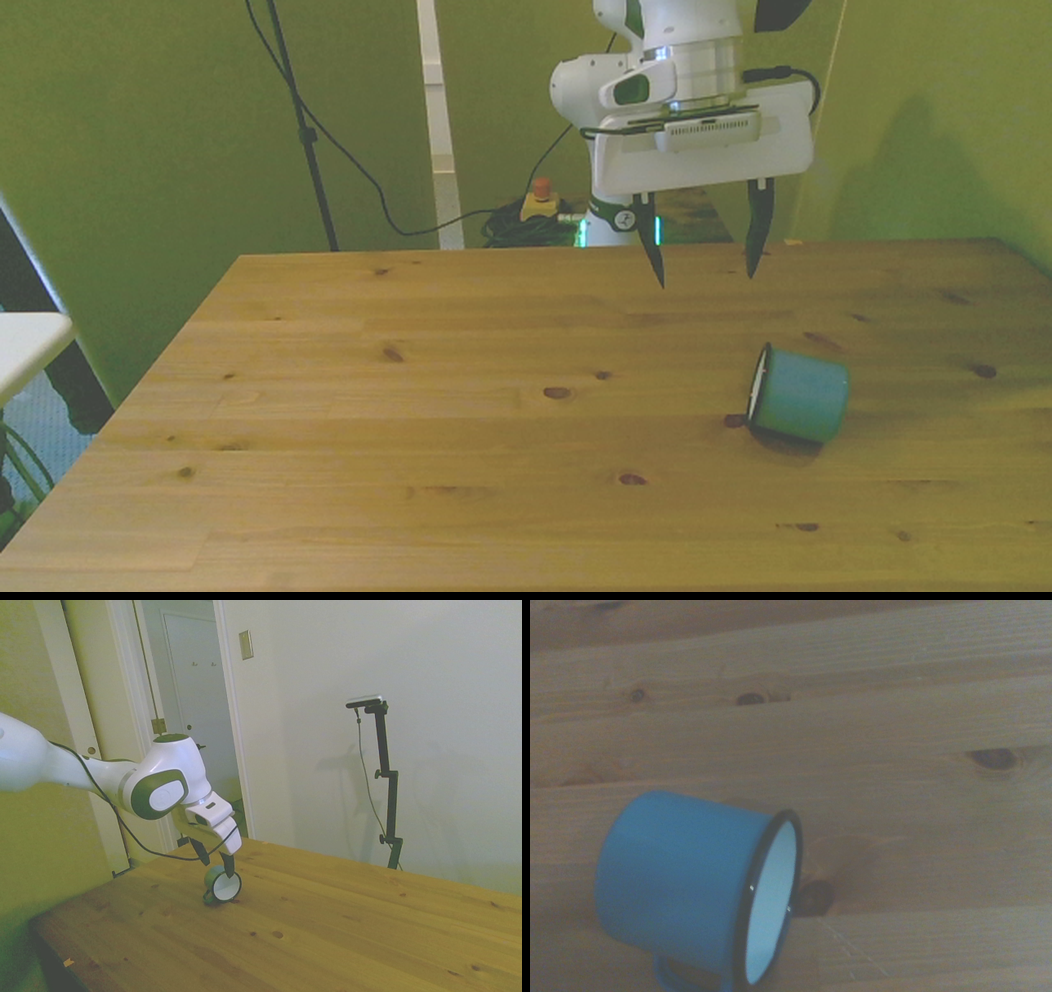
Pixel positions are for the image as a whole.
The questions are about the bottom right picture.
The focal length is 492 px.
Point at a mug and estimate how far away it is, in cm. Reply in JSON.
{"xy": [681, 882], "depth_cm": 22.2}
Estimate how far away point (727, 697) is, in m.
0.330
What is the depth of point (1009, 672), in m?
0.311
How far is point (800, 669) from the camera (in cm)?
32.9
